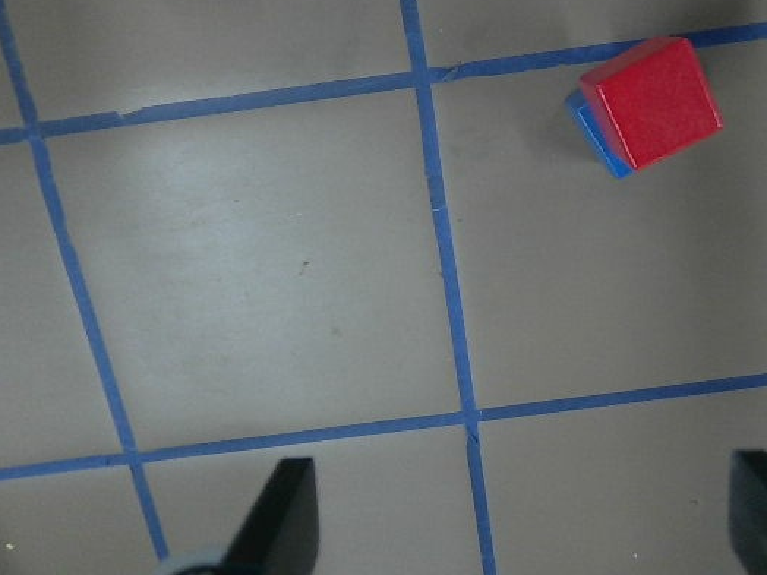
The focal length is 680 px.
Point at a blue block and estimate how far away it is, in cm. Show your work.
Position in the image: (577, 106)
Edge pixels: (571, 95), (624, 176)
Apparent size = sqrt((624 - 571)**2 + (176 - 95)**2) = 97 px
True size ~ 5.7 cm
Distance = focal length * true size / apparent size = 680 * 5.7 / 97 = 40.0 cm
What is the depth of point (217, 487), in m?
0.498
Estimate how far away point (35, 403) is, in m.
0.476
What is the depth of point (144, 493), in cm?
49.8
